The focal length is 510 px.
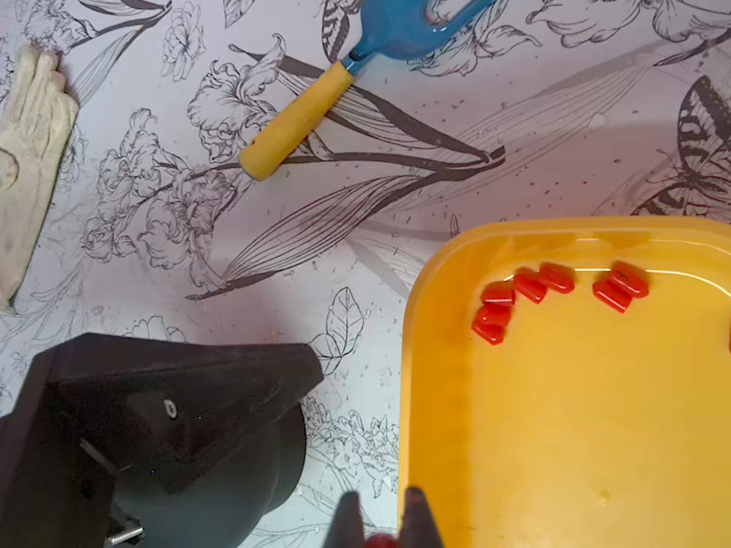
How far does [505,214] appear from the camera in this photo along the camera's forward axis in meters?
0.294

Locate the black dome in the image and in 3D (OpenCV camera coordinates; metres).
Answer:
(208, 518), at (-0.084, 0.121, 0.288)

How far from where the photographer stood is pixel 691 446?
243 mm

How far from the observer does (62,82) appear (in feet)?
1.707

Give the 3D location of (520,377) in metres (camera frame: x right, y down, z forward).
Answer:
(0.085, 0.052, 0.284)

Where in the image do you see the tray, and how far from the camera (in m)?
[650,231], 0.199 m

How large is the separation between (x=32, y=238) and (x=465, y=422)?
1.588 ft

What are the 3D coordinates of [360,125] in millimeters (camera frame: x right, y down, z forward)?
(-3, -96, 345)

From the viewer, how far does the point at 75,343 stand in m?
0.171

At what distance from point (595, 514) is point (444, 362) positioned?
10.2 cm

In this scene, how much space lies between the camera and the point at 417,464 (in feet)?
0.827

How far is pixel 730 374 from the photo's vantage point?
0.235 m

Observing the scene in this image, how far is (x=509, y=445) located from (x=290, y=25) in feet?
1.023

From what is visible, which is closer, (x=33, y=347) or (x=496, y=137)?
(x=496, y=137)

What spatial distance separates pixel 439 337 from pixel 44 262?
452 millimetres

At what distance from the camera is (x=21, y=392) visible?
0.160 metres

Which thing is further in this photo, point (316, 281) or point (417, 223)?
point (316, 281)

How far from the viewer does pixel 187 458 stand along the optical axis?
0.623 ft
